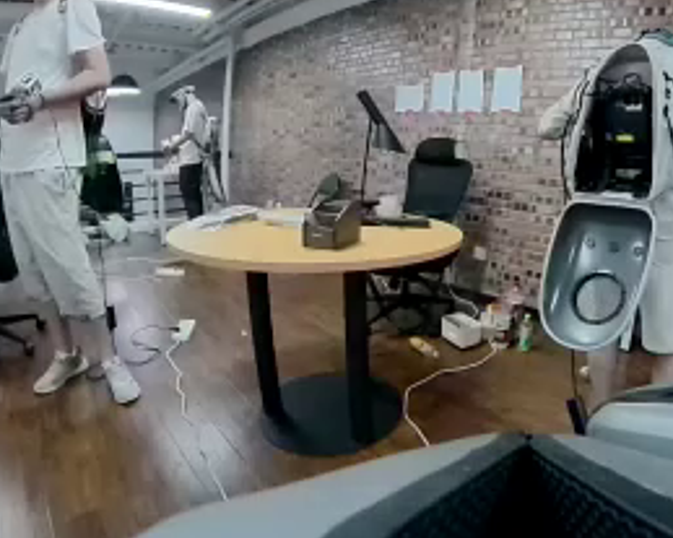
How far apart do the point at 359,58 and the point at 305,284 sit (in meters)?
2.02

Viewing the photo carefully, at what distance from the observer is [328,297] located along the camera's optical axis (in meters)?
2.98

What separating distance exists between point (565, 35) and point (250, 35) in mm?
4463

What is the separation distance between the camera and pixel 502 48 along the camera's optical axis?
2182mm

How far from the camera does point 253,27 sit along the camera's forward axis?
5.02 meters

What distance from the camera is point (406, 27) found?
286.1 cm

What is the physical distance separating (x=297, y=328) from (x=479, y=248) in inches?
51.21

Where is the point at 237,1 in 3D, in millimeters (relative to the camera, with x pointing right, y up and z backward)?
(-1312, 2859, -4130)

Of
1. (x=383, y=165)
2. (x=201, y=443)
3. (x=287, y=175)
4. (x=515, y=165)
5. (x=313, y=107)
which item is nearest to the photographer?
(x=201, y=443)

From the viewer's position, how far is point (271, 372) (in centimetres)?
161.8

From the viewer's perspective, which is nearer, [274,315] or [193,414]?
[193,414]

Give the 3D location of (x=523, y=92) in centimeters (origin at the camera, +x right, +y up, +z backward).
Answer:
(108.5, 113.0, -211.3)

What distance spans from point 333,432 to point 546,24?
248.8 centimetres

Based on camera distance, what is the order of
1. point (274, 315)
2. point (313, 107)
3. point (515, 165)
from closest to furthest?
point (515, 165) < point (274, 315) < point (313, 107)

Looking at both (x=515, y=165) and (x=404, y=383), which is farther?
(x=515, y=165)

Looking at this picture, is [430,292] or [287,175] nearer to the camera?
[430,292]

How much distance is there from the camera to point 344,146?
3691 mm

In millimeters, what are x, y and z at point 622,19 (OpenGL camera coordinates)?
(1430, 1428, -1508)

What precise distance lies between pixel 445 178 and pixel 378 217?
1.03 m

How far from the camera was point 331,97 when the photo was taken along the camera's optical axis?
3.78m

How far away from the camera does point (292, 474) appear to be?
134.5 centimetres

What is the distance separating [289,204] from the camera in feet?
15.19

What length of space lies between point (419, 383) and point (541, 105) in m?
1.77
